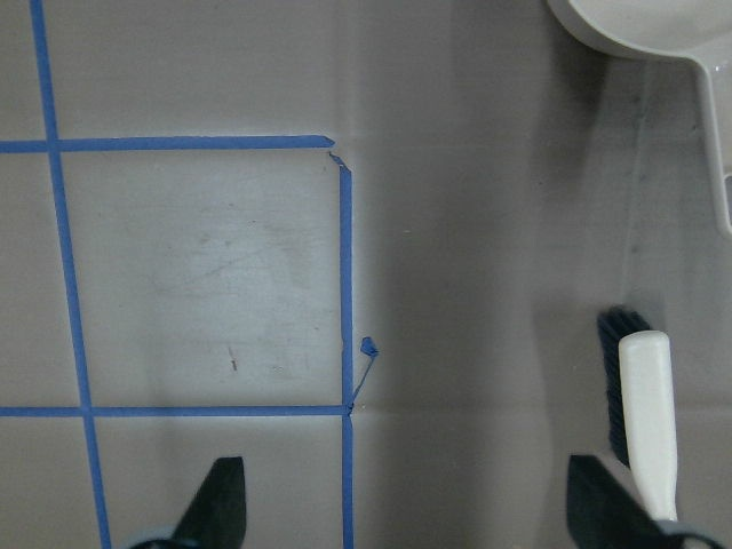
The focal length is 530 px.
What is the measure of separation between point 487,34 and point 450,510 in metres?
0.42

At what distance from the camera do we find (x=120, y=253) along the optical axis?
45.4cm

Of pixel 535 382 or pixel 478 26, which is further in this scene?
pixel 535 382

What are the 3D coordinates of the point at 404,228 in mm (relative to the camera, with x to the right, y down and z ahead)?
(30, -41, 446)

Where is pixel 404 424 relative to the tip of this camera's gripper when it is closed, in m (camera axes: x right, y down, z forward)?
(0.020, 0.078, 0.325)

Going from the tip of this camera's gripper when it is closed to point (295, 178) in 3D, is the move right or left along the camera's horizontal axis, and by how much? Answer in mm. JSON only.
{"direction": "left", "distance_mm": 73}

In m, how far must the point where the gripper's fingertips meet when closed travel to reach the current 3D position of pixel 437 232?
0.30

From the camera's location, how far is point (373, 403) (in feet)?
1.58

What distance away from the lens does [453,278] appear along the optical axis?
1.492ft

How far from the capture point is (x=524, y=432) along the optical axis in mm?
484

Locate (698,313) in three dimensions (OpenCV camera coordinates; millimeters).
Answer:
(285, 32, 458)

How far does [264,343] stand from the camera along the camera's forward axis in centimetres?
47.0

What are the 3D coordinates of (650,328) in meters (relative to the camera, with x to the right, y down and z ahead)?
(0.241, 0.045, 0.454)

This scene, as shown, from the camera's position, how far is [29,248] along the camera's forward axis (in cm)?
45.4

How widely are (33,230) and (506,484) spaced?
1.565 feet

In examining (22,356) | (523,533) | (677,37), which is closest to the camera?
(677,37)

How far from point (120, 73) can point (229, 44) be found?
0.298ft

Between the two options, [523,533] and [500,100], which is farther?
[523,533]

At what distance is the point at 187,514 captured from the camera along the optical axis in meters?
0.12

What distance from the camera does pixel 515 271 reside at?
0.45 meters

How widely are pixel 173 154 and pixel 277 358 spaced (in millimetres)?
194

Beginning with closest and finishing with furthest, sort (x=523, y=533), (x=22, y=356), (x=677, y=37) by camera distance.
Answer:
(x=677, y=37), (x=22, y=356), (x=523, y=533)

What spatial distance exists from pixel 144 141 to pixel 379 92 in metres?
0.20

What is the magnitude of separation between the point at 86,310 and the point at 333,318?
217mm

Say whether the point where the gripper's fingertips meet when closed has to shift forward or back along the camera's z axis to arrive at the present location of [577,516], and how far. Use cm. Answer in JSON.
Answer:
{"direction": "back", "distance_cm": 2.1}

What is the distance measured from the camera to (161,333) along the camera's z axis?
0.47m
